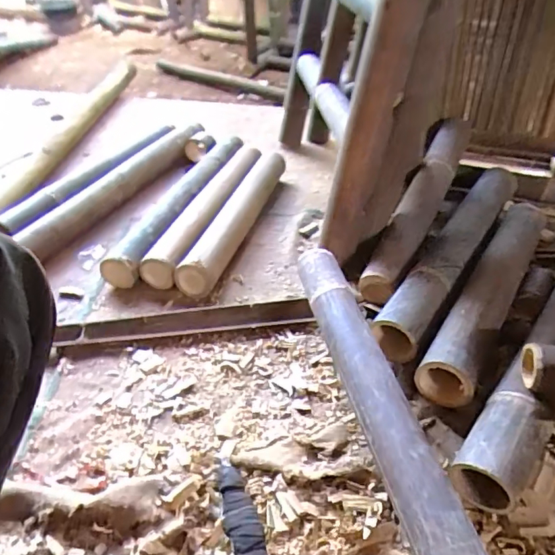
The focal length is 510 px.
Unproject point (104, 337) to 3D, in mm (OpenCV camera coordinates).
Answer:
(-281, 98, 829)

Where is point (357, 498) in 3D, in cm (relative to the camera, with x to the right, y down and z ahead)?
(9.7, 26.9, 62.0)

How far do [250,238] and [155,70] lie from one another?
1609mm

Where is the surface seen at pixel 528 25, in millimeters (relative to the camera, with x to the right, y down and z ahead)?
(528, -531, 1075)

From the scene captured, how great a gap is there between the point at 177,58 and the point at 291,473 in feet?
7.262

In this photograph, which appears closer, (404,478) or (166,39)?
(404,478)

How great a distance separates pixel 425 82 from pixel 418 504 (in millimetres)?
587

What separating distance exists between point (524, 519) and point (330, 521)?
22.2 centimetres

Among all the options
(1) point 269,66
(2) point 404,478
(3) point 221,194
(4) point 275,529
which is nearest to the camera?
(2) point 404,478

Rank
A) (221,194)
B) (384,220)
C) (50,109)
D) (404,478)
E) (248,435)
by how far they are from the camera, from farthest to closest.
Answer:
(50,109) > (221,194) > (384,220) > (248,435) > (404,478)

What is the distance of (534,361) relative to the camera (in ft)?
2.016

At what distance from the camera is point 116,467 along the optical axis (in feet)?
2.182

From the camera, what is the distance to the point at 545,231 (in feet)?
3.398

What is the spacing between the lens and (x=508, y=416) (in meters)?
0.621

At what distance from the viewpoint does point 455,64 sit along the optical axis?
118.3cm

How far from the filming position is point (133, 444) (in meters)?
0.693

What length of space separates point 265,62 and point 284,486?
2.128m

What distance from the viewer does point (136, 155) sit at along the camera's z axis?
126.9cm

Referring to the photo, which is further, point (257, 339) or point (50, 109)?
point (50, 109)

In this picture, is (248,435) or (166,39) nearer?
(248,435)

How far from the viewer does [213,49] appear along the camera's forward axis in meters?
2.452

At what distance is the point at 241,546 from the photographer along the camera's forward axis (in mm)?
572

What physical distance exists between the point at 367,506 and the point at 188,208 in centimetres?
67.5
